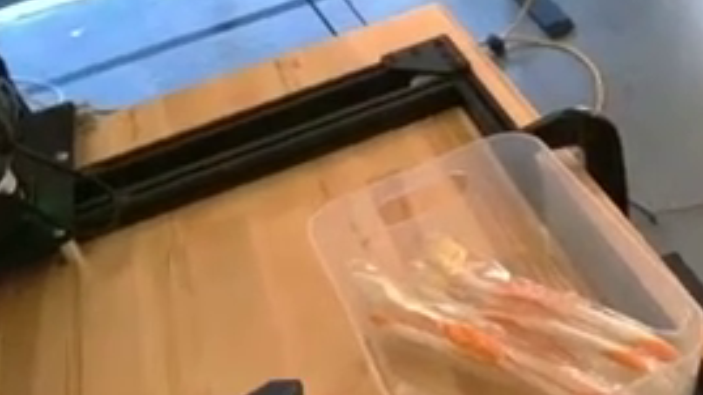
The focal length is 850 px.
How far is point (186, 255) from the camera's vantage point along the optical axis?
61.6cm

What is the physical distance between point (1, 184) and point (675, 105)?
5.908ft

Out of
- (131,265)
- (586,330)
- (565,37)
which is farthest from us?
(565,37)

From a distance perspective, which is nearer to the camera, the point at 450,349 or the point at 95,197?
the point at 450,349

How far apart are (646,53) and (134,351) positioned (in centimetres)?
204.8

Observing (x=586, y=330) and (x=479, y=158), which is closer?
(x=586, y=330)

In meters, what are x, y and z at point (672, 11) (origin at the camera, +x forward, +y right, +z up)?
(2.443, 0.951, 0.549)

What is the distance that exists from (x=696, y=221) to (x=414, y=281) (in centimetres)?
143.2

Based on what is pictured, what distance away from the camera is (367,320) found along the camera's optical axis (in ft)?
1.563

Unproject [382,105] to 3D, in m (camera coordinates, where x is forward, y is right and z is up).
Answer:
(0.676, 0.027, 0.071)

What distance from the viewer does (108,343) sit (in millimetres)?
560

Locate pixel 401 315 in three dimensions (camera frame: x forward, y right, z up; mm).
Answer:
(457, 28, -64)

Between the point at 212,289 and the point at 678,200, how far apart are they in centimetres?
146.7

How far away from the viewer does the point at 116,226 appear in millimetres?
664

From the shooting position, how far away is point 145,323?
567 mm

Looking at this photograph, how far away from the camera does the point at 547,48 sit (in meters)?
2.433

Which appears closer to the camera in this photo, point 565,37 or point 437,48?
point 437,48

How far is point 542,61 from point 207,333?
6.611 feet

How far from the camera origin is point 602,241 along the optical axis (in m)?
0.444

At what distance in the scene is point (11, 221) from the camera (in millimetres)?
638

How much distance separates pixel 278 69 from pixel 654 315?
494 millimetres

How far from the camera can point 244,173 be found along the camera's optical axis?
668 mm

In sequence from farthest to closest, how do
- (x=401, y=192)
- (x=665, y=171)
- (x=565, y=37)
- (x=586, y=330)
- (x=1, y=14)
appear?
(x=1, y=14) → (x=565, y=37) → (x=665, y=171) → (x=401, y=192) → (x=586, y=330)
